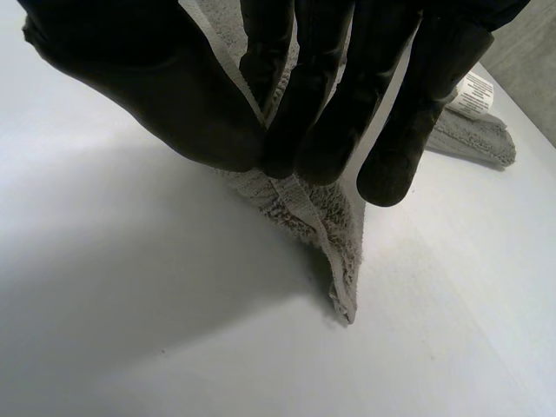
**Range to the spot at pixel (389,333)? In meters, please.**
0.156 meters.

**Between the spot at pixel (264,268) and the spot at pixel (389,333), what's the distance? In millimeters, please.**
67 millimeters.

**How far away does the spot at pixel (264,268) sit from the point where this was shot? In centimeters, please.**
14.0 centimeters.

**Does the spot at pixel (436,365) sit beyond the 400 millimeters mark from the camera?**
Nope.

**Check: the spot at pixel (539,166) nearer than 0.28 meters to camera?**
Nope.

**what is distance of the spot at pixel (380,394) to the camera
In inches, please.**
5.4 inches.

